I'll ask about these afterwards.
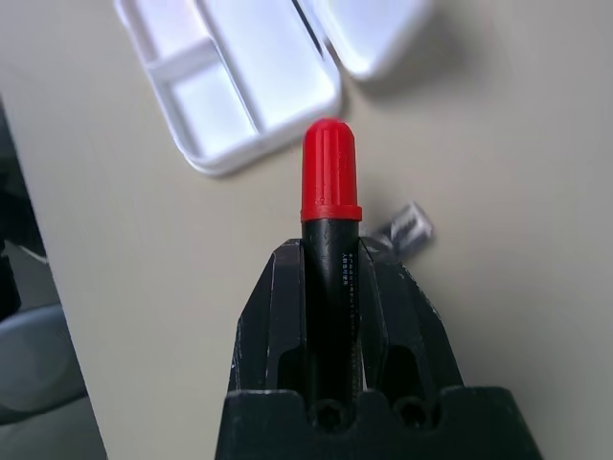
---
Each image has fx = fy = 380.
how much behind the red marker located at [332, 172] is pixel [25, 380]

188 mm

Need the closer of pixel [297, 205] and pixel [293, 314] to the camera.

pixel [293, 314]

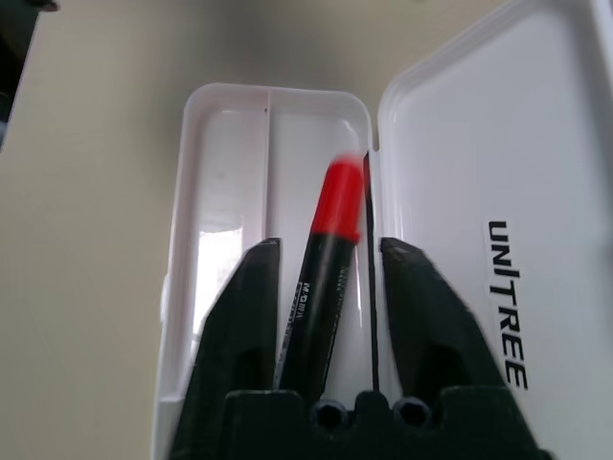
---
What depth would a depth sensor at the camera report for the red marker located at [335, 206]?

153 mm

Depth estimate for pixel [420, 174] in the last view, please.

156 mm

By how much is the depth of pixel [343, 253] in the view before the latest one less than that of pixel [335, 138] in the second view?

68 mm

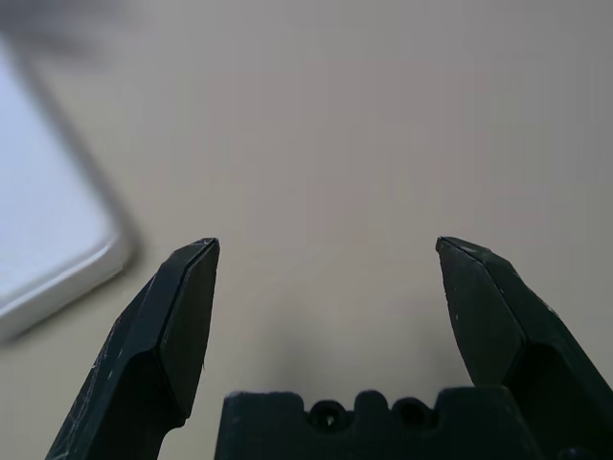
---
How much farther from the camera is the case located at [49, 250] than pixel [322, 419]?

134 mm

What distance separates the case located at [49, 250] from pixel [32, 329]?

40 mm

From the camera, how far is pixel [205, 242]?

111 mm

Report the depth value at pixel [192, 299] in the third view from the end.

182 mm

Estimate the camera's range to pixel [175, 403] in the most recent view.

82 mm

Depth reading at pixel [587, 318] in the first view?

162 mm

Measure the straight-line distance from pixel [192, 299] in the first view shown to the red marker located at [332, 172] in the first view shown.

104 mm

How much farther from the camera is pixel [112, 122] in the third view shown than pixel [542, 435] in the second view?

141 mm

